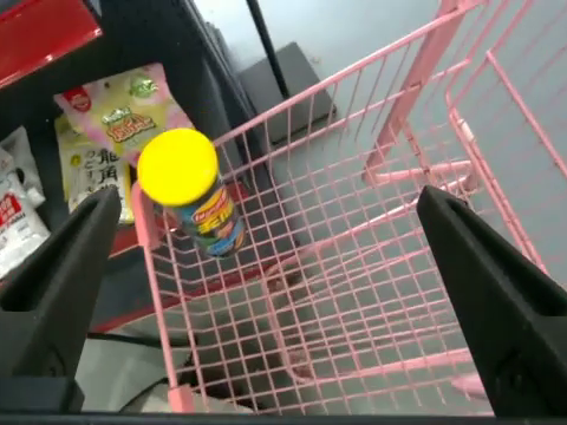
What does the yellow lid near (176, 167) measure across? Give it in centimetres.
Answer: 6.9 centimetres
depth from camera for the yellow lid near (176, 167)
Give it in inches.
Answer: 13.0 inches
